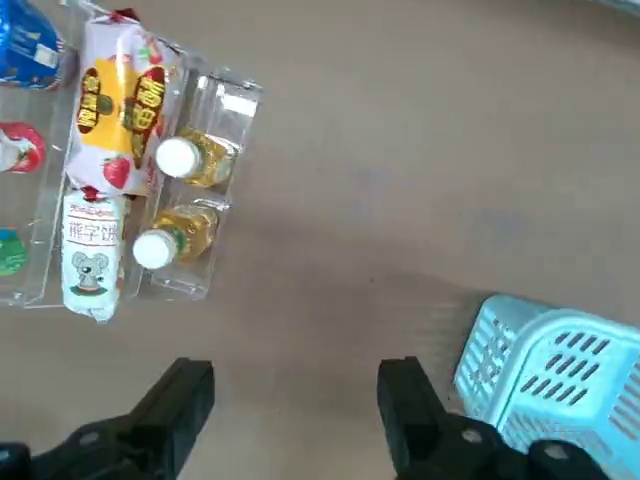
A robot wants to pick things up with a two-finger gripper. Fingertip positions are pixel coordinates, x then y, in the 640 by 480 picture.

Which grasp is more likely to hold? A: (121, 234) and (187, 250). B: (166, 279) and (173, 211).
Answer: B

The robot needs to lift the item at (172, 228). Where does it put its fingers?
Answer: [[137, 219], [189, 269]]

